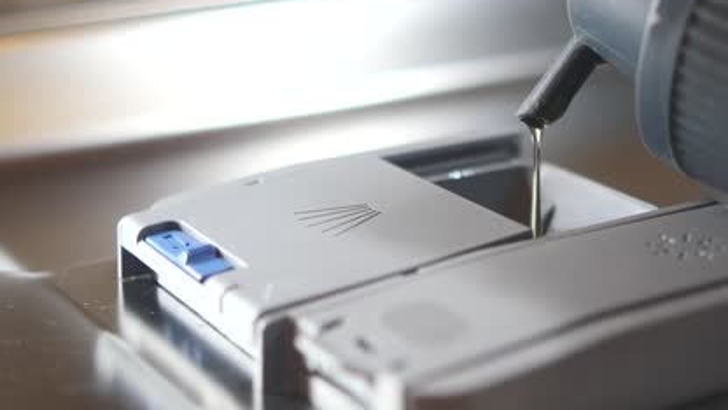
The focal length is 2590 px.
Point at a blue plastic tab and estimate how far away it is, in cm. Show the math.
Position in the image: (189, 253)
Edges: (147, 237), (230, 268)
Size in pixels = √((230 − 147)² + (268 − 237)²) = 89 px
True size ≈ 1.7 cm
Distance from the camera = focal length × true size ÷ size in pixels = 2590 × 1.7 ÷ 89 = 49.5 cm
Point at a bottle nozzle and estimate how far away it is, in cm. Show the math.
Position in the image: (559, 84)
Edges: (527, 123), (590, 48)
Size in pixels = √((590 − 527)² + (123 − 48)²) = 98 px
True size ≈ 1.9 cm
Distance from the camera = focal length × true size ÷ size in pixels = 2590 × 1.9 ÷ 98 = 50.2 cm
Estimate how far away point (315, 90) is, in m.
0.636
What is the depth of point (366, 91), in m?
0.641
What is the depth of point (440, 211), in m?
0.506
